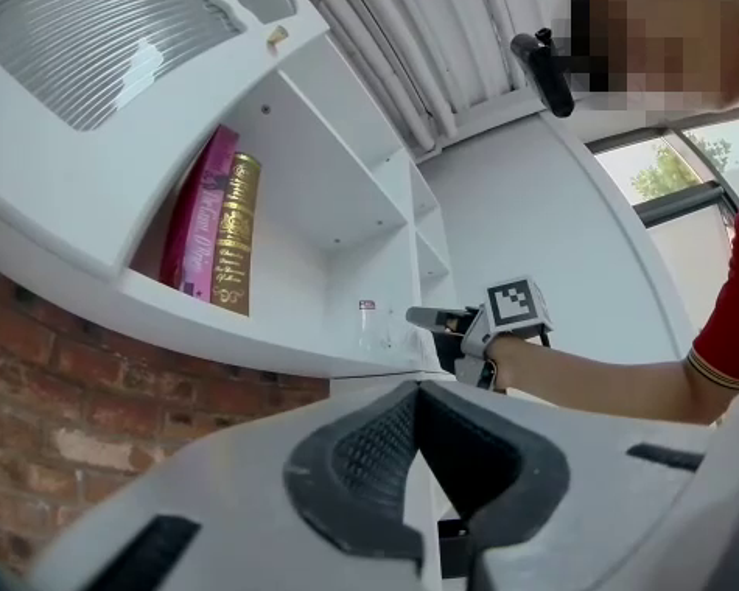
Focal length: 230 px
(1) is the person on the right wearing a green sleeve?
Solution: no, the sleeve is red.
(2) From this vantage point, how far off is the spot at [252, 123] (meters)? Leave out the unit.
Solution: 0.306
(3) Camera-to-spot at [602, 346] range (meters)? Leave out the unit.
Solution: 0.616
(4) Work out how far the point located at [369, 325] is from the camera's viewpoint. Answer in meters. Leave out the unit.
Solution: 0.486
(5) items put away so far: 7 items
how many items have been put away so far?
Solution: 7 items
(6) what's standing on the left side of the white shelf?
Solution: a few books are standing upright there.
(7) Say which is nearer to the lens: the spot at [291, 319] or the spot at [437, 188].
Solution: spot at [291, 319]
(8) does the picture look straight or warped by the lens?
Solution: it looks warped, with the shelf edges curving like a wide-angle shot.
